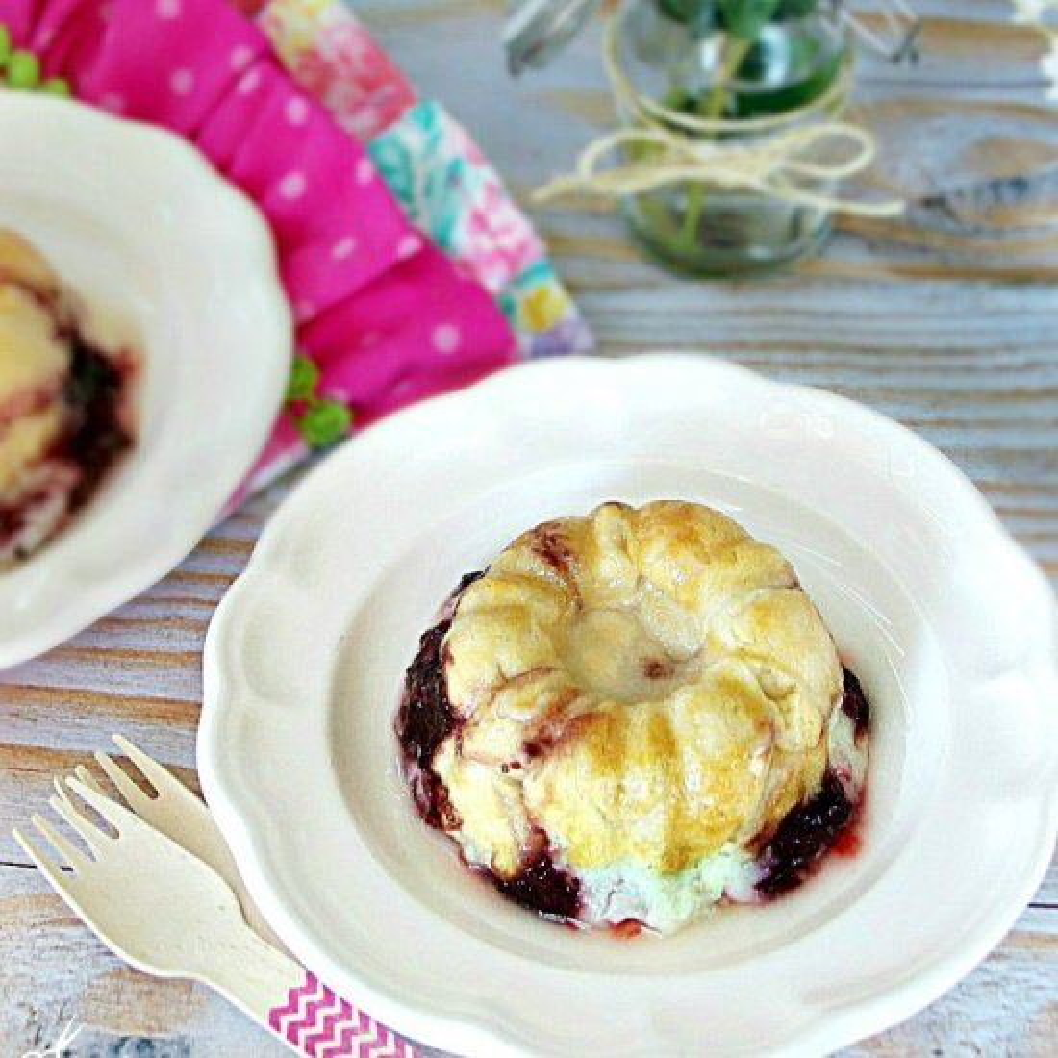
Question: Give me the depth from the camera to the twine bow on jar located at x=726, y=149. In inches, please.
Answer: 28.2in.

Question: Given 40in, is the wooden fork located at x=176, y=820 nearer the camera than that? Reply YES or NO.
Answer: YES.

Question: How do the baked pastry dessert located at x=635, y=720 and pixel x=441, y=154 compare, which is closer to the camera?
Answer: The baked pastry dessert located at x=635, y=720.

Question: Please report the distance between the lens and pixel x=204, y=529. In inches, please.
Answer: 25.4in.

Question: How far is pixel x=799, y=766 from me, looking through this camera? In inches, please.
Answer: 21.8in.

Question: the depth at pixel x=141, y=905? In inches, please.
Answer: 22.6in.

